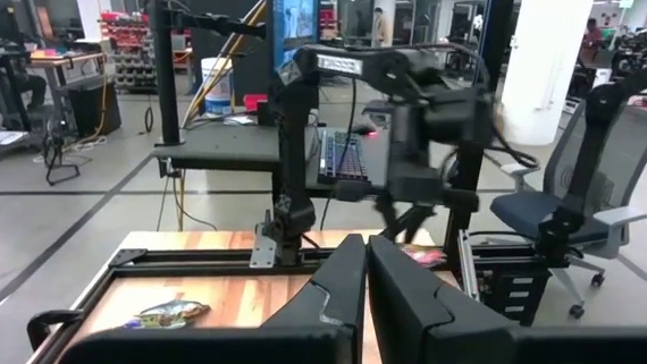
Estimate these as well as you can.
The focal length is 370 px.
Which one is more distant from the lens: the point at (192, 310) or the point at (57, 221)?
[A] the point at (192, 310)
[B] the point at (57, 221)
[B] the point at (57, 221)
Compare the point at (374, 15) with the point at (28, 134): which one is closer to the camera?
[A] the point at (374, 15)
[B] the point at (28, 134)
[B] the point at (28, 134)
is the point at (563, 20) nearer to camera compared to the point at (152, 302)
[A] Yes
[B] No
[B] No
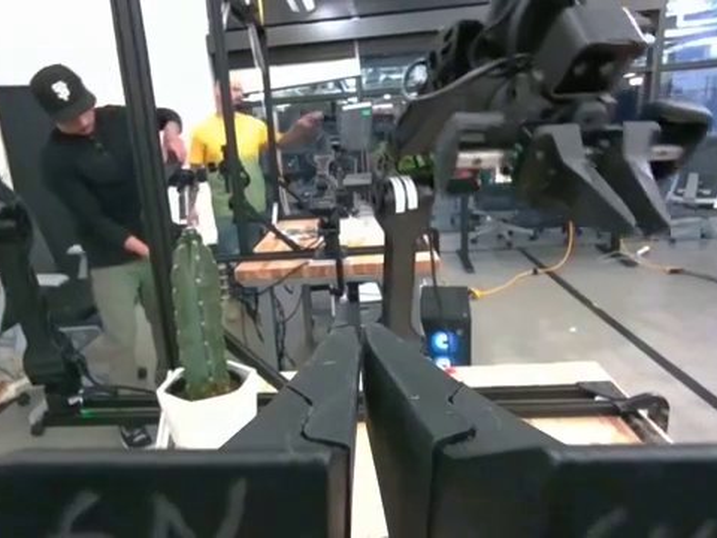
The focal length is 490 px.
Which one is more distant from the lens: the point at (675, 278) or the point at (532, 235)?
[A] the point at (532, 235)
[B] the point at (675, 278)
[A] the point at (532, 235)
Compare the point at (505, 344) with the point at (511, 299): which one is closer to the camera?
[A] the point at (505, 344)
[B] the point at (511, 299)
[A] the point at (505, 344)
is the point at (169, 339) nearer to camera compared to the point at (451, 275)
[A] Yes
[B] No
[A] Yes
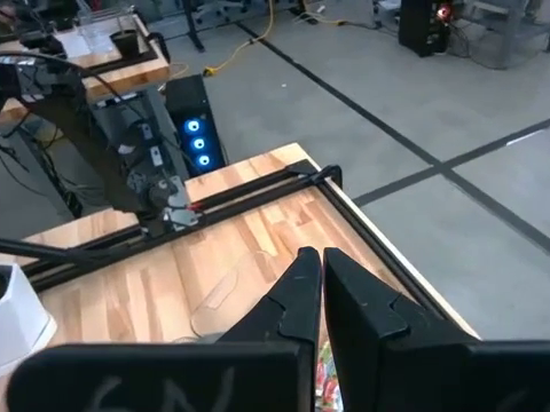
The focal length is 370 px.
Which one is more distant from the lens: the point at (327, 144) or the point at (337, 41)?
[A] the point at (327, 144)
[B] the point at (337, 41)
[B] the point at (337, 41)
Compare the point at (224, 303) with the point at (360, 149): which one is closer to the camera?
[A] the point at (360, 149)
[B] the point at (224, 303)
[B] the point at (224, 303)
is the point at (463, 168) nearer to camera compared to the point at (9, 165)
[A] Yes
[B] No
[B] No
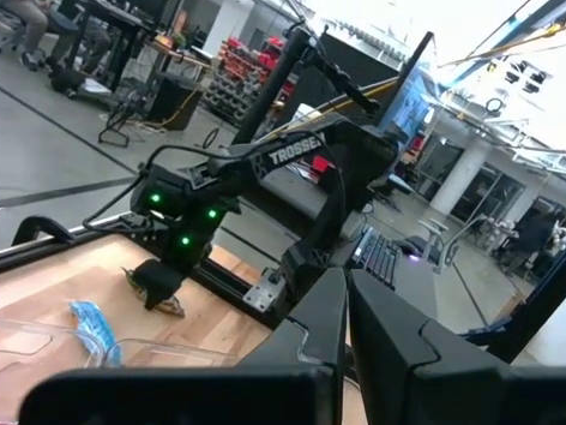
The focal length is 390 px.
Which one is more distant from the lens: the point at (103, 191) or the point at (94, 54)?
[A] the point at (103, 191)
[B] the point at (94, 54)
[B] the point at (94, 54)
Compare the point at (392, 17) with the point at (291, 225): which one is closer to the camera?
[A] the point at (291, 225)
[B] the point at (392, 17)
[A] the point at (291, 225)
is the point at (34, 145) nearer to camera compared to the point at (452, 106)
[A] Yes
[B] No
[A] Yes
